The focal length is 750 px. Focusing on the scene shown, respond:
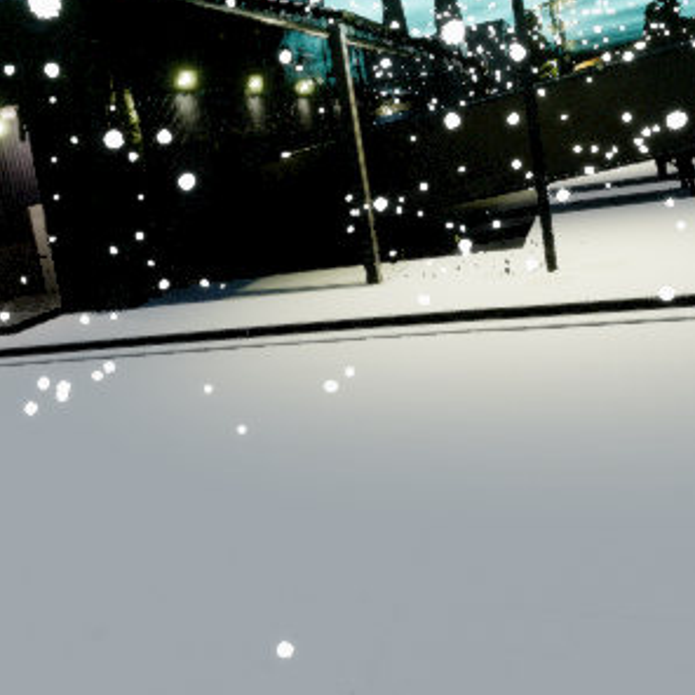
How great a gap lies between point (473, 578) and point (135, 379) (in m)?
7.68

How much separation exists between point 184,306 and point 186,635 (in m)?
11.5

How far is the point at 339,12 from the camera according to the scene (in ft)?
45.2

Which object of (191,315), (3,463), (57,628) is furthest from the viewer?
(191,315)

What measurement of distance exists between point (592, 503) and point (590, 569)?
3.12 feet

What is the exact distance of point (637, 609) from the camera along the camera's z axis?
5163 millimetres

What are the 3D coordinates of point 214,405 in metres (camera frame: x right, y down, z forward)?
(-1.83, 0.73, 10.10)

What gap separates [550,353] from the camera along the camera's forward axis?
10.4 meters

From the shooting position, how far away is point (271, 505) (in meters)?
7.06

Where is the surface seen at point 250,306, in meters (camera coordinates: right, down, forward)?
(-2.04, -0.88, 15.10)

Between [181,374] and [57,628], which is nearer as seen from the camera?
[57,628]

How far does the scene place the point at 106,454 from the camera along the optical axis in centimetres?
886

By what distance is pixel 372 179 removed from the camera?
2298 centimetres

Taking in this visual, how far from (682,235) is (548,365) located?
743 centimetres

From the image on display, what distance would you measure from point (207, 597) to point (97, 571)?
1140 mm

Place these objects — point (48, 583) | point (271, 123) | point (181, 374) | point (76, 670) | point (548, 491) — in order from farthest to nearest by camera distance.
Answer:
1. point (271, 123)
2. point (181, 374)
3. point (548, 491)
4. point (48, 583)
5. point (76, 670)

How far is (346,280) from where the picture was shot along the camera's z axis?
53.7 ft

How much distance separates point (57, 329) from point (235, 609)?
38.6 feet

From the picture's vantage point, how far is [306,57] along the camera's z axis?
97.8ft

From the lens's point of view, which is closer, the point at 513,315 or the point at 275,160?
the point at 513,315

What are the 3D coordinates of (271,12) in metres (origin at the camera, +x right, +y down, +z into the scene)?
(-1.69, -7.33, 15.52)

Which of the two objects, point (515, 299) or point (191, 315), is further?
point (191, 315)

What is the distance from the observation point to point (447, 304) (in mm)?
12786
